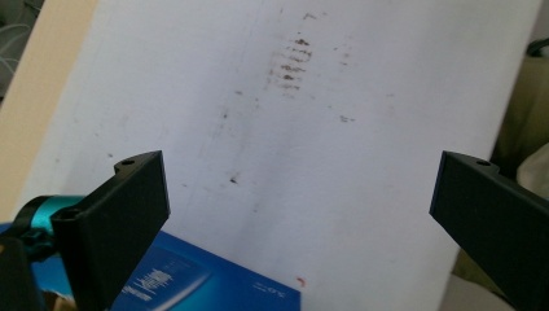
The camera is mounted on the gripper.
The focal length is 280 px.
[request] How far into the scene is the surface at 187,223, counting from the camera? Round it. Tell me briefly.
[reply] I'd estimate 13 inches.
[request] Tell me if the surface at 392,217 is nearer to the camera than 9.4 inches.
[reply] No.
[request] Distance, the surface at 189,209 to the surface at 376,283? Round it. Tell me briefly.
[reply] I get 9 inches.
